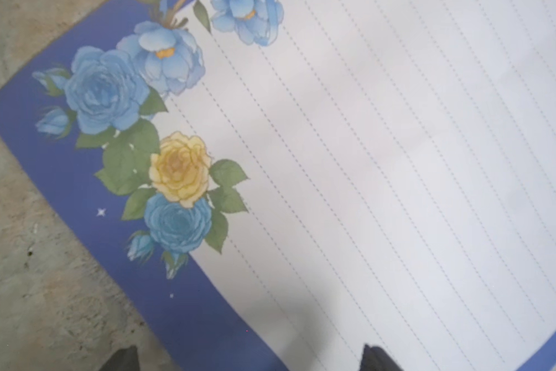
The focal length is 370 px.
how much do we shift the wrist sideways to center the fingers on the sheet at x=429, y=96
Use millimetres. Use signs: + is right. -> 57
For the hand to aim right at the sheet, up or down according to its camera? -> up
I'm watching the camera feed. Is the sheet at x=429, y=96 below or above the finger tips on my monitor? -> above
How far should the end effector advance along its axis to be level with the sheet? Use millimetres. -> 48
